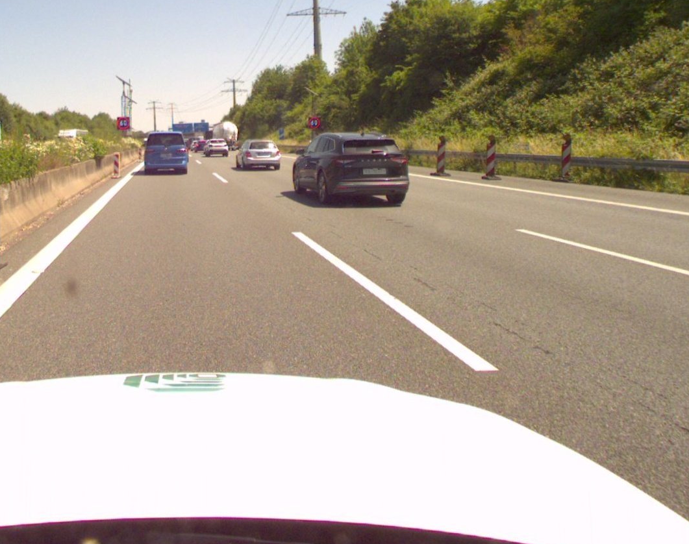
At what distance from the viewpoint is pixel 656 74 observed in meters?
26.7

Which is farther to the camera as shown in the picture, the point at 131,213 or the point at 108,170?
the point at 108,170

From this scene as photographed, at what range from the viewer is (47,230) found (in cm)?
978

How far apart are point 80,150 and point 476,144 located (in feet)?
54.9

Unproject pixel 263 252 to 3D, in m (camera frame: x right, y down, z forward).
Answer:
(-1.10, -0.23, 8.53)

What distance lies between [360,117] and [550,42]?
24.6 metres

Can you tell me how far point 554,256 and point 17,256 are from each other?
6592mm

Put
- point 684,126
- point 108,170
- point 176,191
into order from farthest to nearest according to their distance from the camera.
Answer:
1. point 108,170
2. point 684,126
3. point 176,191

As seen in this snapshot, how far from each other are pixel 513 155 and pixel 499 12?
21.8 m

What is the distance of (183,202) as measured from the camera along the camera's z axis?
14429mm

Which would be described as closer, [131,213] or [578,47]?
[131,213]

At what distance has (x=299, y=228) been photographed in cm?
1069

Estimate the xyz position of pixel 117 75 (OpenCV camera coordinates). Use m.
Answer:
(-19.20, -16.14, 49.71)

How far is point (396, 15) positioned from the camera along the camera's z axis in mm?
57064

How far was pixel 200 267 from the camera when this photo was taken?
7274 mm

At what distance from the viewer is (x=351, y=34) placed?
7806 cm

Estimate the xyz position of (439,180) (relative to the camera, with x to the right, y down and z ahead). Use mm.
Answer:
(2852, -2948, 21816)

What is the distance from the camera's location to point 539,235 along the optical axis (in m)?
10.4

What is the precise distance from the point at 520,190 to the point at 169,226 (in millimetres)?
10843

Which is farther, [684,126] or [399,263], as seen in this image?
[684,126]

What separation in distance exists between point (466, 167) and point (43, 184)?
2020 cm

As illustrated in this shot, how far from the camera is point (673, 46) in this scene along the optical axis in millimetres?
28643

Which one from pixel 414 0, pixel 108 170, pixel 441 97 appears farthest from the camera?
pixel 414 0
